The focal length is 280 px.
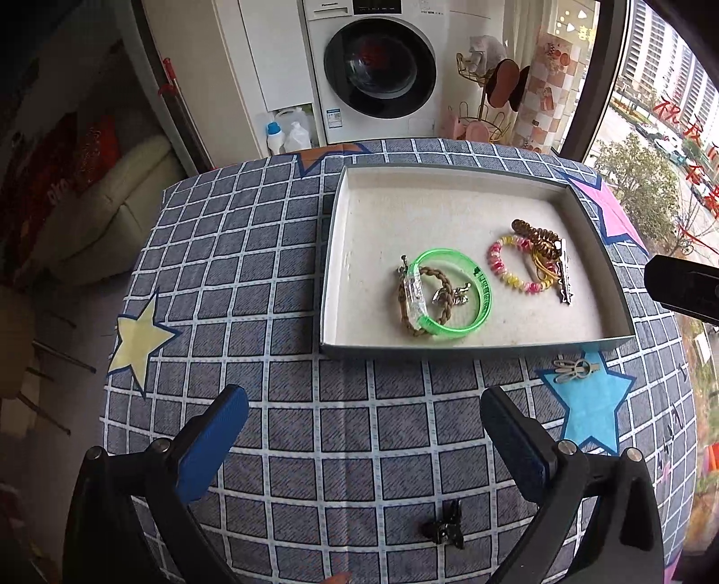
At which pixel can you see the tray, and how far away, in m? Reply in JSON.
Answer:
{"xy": [328, 279], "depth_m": 0.217}

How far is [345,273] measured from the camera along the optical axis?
0.820 ft

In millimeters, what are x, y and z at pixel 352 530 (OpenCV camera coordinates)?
(-7, 162, 153)

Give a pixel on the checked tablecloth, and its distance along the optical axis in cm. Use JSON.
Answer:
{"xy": [252, 270], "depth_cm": 26.5}

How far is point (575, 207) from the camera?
0.250 m

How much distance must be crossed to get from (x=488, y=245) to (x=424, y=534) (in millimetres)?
261

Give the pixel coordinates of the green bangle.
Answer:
[481,297]

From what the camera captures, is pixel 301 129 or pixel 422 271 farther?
pixel 301 129

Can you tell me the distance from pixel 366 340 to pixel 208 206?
290mm

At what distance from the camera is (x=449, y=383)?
200 millimetres

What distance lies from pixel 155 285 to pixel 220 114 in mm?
877

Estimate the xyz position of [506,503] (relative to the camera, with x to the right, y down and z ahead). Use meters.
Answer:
(0.110, 0.149, 0.150)

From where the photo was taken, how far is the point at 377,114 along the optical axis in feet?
3.345

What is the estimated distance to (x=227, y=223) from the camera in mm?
301

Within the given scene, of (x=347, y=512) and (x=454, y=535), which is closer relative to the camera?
(x=454, y=535)

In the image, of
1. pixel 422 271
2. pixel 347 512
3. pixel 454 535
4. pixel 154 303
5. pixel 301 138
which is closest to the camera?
pixel 454 535

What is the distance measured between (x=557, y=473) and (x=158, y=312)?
34.8 centimetres

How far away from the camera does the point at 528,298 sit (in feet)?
0.729

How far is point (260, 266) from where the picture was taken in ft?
0.871

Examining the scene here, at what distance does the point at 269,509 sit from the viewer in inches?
6.37
